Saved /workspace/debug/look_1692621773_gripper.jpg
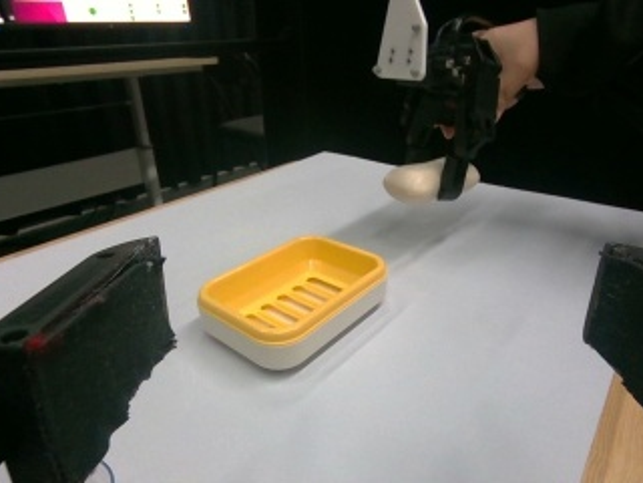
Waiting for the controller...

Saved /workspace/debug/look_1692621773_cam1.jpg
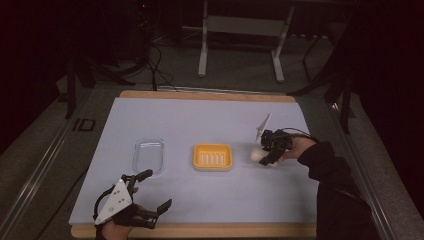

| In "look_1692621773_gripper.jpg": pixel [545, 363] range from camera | 28 centimetres |
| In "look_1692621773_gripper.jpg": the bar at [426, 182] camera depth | 38 centimetres |
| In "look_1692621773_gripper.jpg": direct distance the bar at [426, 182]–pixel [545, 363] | 17 centimetres |
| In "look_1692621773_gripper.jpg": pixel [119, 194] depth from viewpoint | 226 centimetres |
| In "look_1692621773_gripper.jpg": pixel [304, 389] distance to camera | 27 centimetres |
